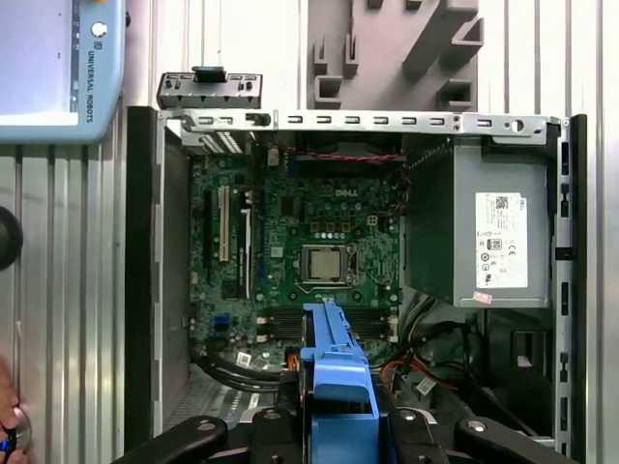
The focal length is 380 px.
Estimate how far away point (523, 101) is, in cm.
47.4
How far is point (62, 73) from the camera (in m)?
0.423
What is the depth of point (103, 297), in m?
0.459
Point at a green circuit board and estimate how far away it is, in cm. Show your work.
Location: (282, 241)
Edges: (191, 260), (398, 260)
Span in pixels = 398 - 191 = 207 px
Physical span ≈ 24.1 cm
Distance = focal length · physical span / span in pixels = 380 · 24.1 / 207 = 44.2 cm
